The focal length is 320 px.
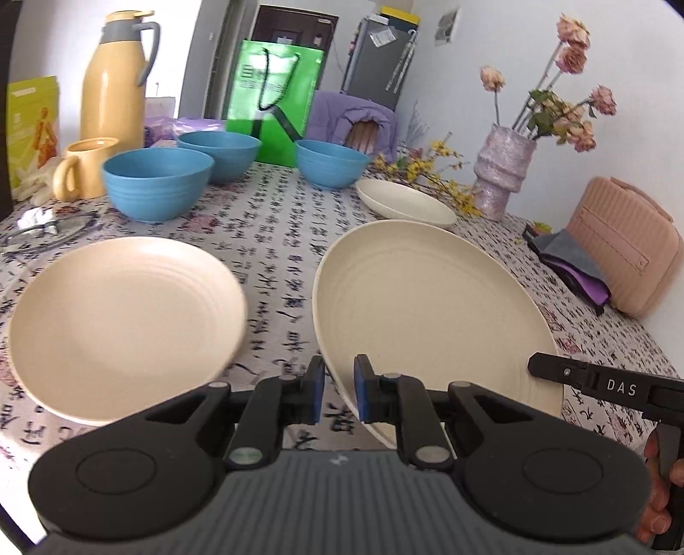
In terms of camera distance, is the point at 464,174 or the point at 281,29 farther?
the point at 281,29

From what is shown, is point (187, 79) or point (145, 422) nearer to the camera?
point (145, 422)

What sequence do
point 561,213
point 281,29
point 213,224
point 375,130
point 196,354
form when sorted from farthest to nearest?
point 281,29 → point 375,130 → point 561,213 → point 213,224 → point 196,354

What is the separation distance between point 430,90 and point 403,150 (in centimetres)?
62.6

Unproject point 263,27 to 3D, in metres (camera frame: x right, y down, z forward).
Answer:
(-1.173, -3.919, 3.591)

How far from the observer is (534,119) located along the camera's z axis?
23.53 inches

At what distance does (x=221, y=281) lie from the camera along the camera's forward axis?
251 mm

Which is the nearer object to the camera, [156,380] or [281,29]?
[156,380]

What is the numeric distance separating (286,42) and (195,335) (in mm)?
5201

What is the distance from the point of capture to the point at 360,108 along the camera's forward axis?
1.23m

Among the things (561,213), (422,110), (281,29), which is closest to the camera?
(561,213)

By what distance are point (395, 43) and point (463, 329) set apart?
11.071ft

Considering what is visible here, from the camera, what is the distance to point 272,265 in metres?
0.34

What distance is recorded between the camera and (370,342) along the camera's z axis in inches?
7.86

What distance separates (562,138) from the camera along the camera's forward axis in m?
0.57

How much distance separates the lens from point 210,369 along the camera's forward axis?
19.9 cm

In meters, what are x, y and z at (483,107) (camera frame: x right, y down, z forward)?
(0.781, -0.973, 1.434)

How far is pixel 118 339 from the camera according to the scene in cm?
20.4

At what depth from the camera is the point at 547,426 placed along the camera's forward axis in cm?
6.0

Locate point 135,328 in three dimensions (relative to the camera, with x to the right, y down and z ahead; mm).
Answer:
(-167, 35, 219)

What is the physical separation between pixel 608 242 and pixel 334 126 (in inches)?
44.12

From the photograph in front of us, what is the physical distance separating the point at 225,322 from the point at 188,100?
10.577ft

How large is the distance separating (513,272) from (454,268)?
1.076 feet
